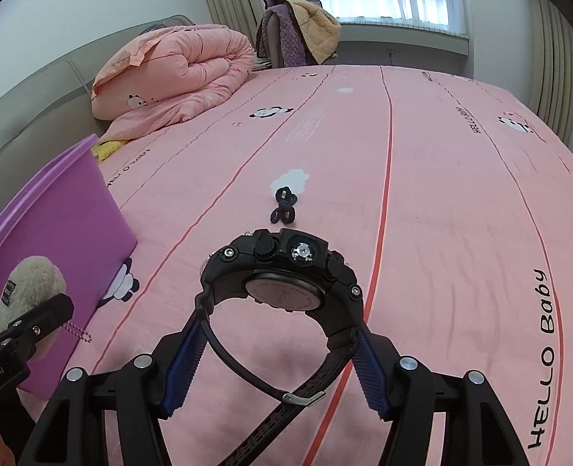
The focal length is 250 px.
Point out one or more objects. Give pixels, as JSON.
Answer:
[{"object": "black hair ties", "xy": [284, 206]}, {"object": "bin", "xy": [50, 229]}]

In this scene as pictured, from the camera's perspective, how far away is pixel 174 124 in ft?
2.76

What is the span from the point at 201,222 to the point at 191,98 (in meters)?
0.73

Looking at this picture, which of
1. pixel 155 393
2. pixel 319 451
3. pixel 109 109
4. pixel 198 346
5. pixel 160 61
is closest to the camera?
pixel 155 393

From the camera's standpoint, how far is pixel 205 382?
7.18 inches

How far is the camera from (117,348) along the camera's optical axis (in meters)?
0.21

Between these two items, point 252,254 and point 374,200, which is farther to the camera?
point 374,200

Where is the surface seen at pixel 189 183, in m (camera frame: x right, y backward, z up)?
(-0.183, -0.443, 0.097)

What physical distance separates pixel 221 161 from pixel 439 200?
40.0 centimetres

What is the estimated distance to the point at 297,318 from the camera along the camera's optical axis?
8.50 inches

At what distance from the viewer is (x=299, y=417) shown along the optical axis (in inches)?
5.97

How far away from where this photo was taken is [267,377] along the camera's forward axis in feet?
0.59

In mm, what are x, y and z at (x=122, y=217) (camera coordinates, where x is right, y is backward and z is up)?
(-245, -315, 28)

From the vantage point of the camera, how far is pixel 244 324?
0.22m

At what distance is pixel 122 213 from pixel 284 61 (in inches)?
55.38

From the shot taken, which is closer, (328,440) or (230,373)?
(328,440)

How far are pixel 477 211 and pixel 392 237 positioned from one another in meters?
0.15

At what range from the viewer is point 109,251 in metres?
0.29
